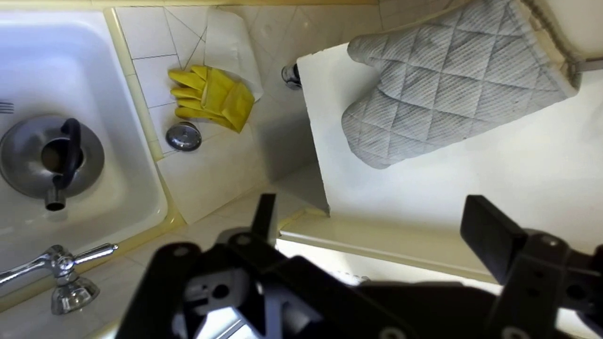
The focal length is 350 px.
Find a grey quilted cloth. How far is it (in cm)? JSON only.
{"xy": [469, 76], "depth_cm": 39.5}
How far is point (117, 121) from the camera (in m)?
0.829
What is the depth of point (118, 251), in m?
0.757
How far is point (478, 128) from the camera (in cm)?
42.5
